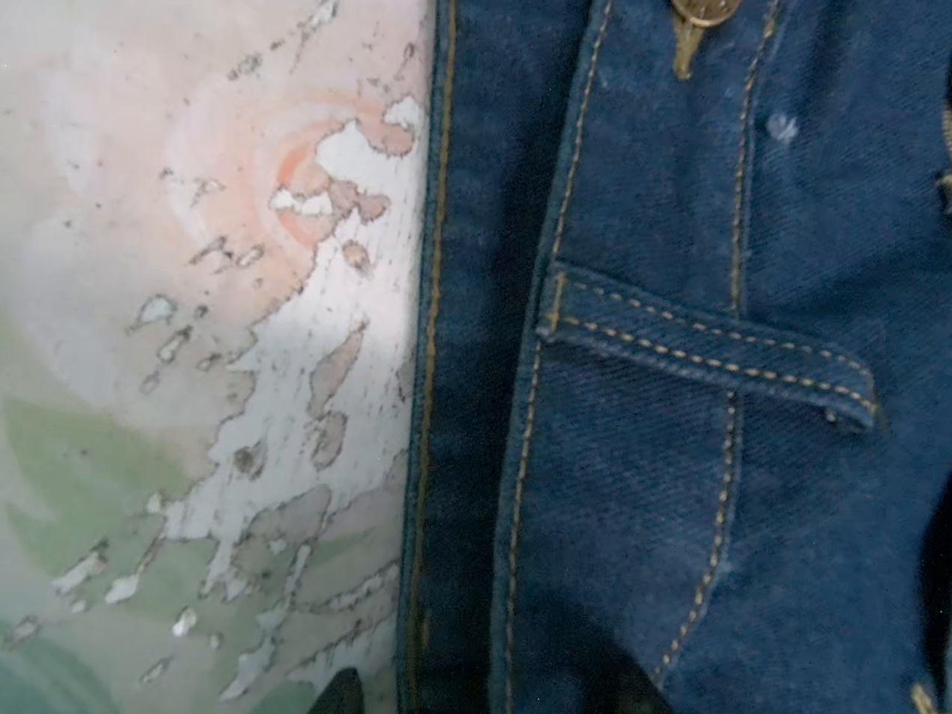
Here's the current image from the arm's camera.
The denim @ 821,416 — depth? Answer in a sentence.
The z-distance from the camera to the denim @ 821,416 is 101 millimeters.
how far left right up down to get on the denim @ 821,416
Answer in a sentence.
Relative to where the gripper currently aims, the denim @ 821,416 lies 69 millimeters to the right and 39 millimeters up.
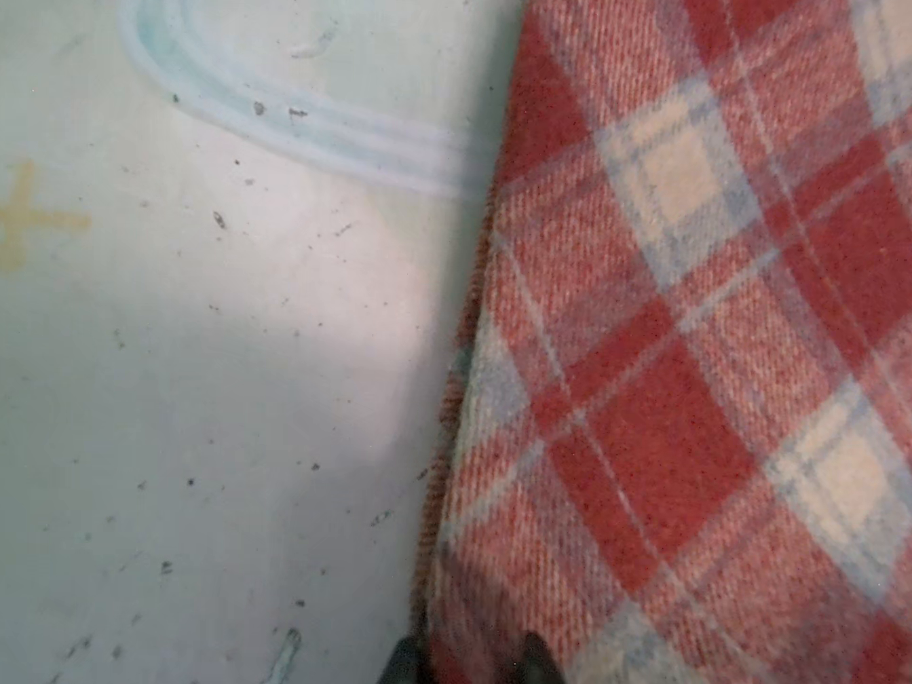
The cloth @ 784,478 — depth? Answer in a sentence.
The z-distance from the camera to the cloth @ 784,478 is 110 millimeters.
how far left right up down to get on the cloth @ 784,478
Answer in a sentence.
Relative to where the gripper currently aims, the cloth @ 784,478 lies 79 millimeters to the right and 20 millimeters up.
